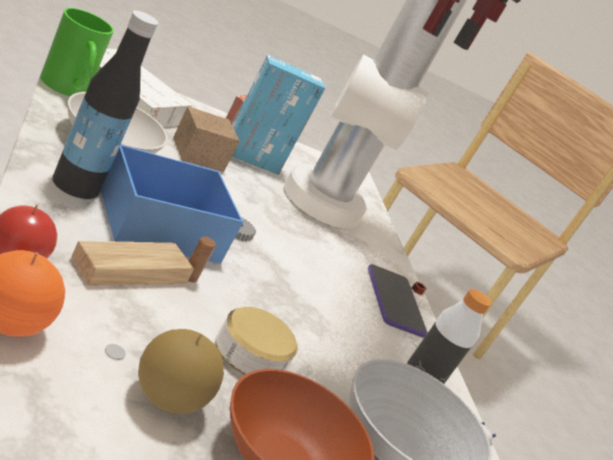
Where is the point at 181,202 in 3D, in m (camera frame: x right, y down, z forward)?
(-0.167, -0.036, 1.081)

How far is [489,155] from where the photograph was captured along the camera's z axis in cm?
473.9

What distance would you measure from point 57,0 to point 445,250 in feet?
6.296

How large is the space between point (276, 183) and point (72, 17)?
39.7 cm

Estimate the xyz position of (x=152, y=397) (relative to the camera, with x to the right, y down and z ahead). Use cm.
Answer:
(-13.7, 14.9, 72.2)

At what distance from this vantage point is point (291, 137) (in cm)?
130.6

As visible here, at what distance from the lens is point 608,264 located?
4067mm

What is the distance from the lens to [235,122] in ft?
4.310

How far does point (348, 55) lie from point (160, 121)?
4.030 metres

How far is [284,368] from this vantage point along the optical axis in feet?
2.835

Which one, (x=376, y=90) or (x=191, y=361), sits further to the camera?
(x=376, y=90)

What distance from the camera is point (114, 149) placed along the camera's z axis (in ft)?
3.180

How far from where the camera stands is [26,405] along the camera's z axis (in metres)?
0.675

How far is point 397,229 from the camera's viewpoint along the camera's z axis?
10.193 ft

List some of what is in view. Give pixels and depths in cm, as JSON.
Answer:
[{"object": "cylinder", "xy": [200, 257], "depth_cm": 93.1}, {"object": "can", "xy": [256, 340], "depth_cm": 84.8}]

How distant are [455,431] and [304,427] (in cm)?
19.8

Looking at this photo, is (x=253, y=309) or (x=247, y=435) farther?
(x=253, y=309)

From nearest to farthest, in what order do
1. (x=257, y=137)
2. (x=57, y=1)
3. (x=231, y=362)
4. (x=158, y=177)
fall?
(x=231, y=362) → (x=158, y=177) → (x=257, y=137) → (x=57, y=1)
